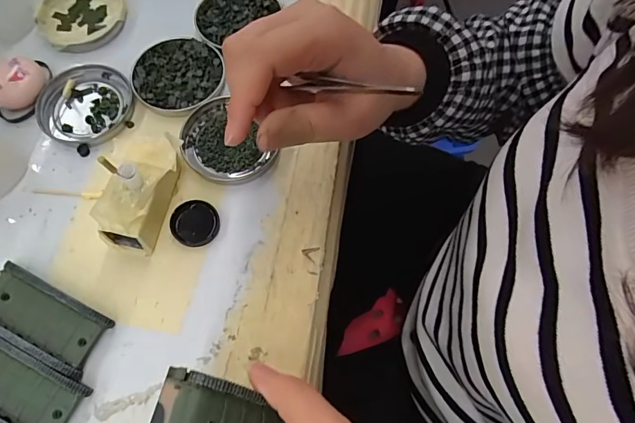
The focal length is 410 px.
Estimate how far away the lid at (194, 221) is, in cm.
31.0
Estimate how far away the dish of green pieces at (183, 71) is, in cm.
35.5
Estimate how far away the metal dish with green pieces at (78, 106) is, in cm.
35.0
